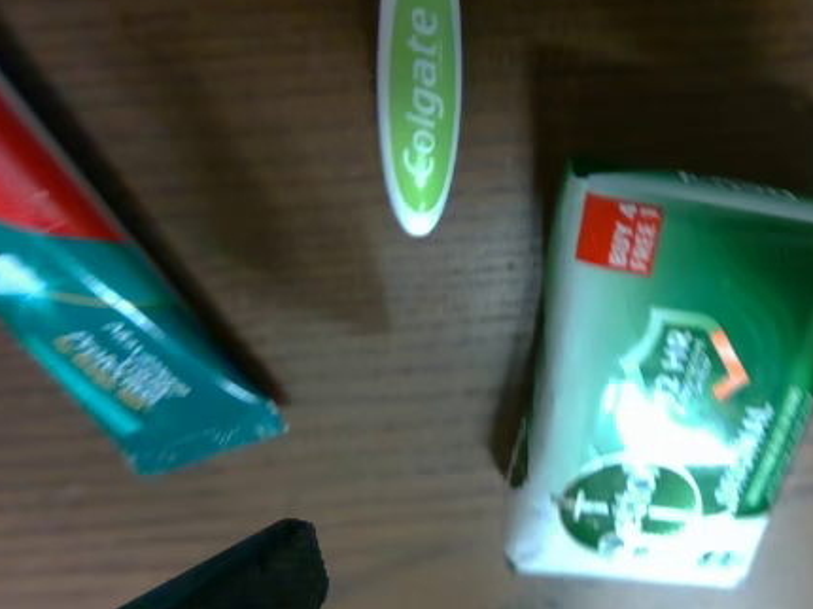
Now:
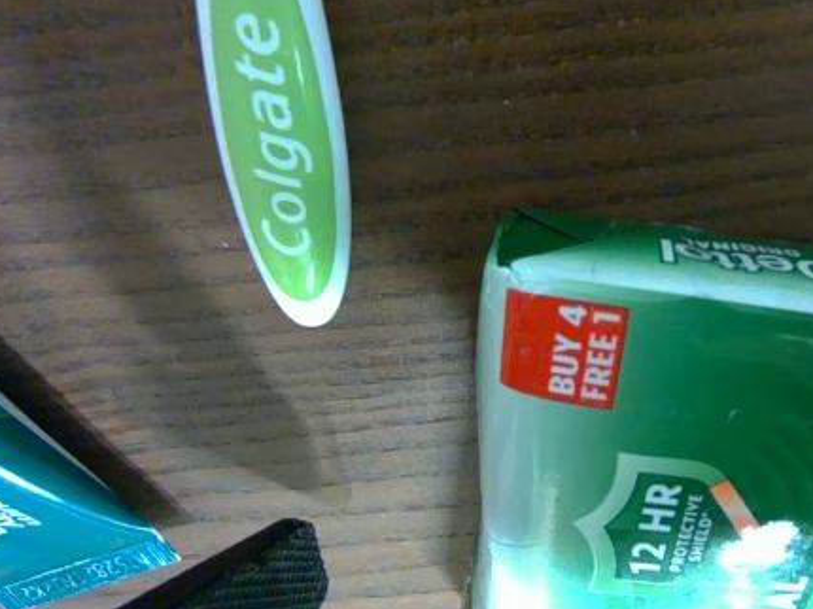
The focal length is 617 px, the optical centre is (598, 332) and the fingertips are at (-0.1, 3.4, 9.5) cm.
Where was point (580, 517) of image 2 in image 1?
[622, 356]
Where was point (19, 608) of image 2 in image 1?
[153, 471]
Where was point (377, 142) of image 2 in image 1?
[478, 102]
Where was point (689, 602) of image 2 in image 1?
[692, 425]
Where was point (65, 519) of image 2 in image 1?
[208, 388]
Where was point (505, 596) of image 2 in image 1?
[562, 423]
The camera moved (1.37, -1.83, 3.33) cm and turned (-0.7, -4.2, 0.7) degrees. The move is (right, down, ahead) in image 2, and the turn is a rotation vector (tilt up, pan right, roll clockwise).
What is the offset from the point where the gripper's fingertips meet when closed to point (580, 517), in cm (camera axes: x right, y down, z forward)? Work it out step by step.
Same point in image 1: (622, 356)
Lens distortion: small
With the camera's turn undone = (622, 356) rotated by (0.7, 4.2, -0.7) degrees = (668, 348)
Parallax in y = 348 - 517 = -169 px
Pixels from centre = 348 - 332 = 16 px
Depth = (focal length * move down - pixels from centre * move ahead) / parallax = (617 * (-1.83) - 16 * 3.33) / (-169) = (-1129.11 - 53.28) / (-169) = -1182.39 / (-169) = 7.0 cm
Right of the camera = (x - centre x) * depth / focal length = (580 - 598) * 7.0 / 617 = -0.2 cm
Down from the camera = (y - centre y) * depth / focal length = (517 - 332) * 7.0 / 617 = 2.1 cm
From the fingertips = (right, down, depth) - fingertips = (-0.2, 2.1, 7.0) - (-0.1, 3.4, 9.5) = (-0.1, -1.3, -2.5) cm
Would closing now pinch that exact spot? no
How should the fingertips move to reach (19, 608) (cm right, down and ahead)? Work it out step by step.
Same point in image 1: (153, 471)
Lens distortion: small
With the camera's turn undone = (153, 471) rotated by (0.7, 4.2, -0.7) degrees = (221, 462)
Parallax in x = 221 - 19 = 202 px
Pixels from centre = 221 - 598 = -377 px
Depth = (focal length * move right - pixels from centre * move ahead) / parallax = (617 * 1.37 - (-377) * 3.33) / 202 = (845.29 - (-1255.41)) / 202 = 2100.7 / 202 = 10.4 cm
Right of the camera = (x - centre x) * depth / focal length = (19 - 598) * 10.4 / 617 = -9.8 cm
Down from the camera = (y - centre y) * depth / focal length = (608 - 332) * 10.4 / 617 = 4.7 cm
From the fingertips = (right, down, depth) - fingertips = (-9.8, 4.7, 10.4) - (-0.1, 3.4, 9.5) = (-9.7, 1.3, 0.9) cm
Would closing now pinch that exact spot? no
